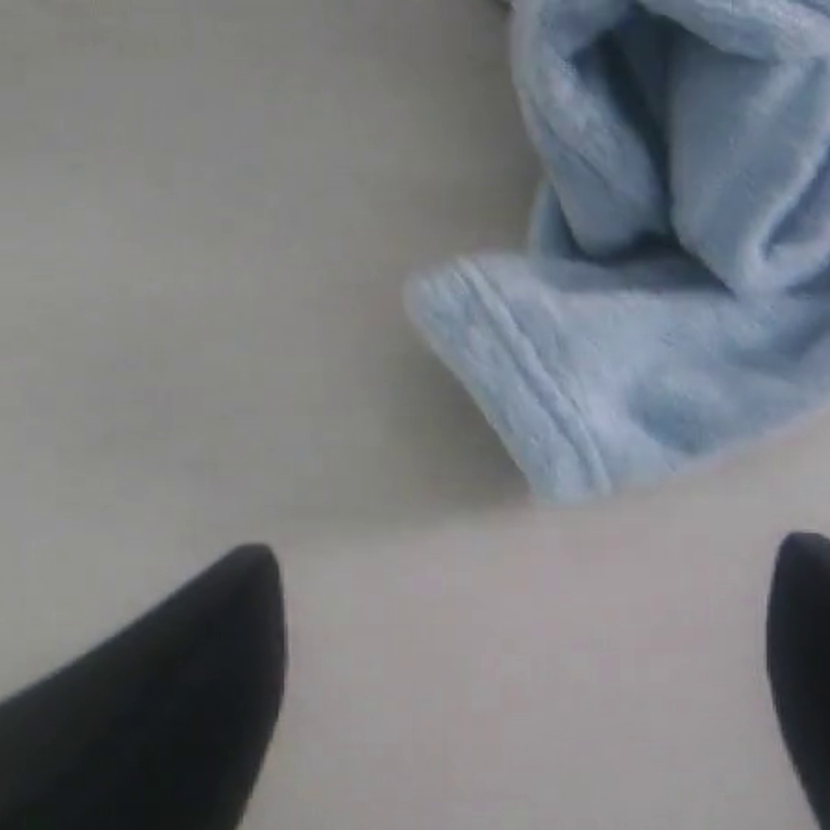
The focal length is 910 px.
Work out where to send the fingers, relative to themselves, to reach the towel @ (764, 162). I need it in centimeters.

Right: 6.8cm, up: 4.4cm, forward: 17.7cm

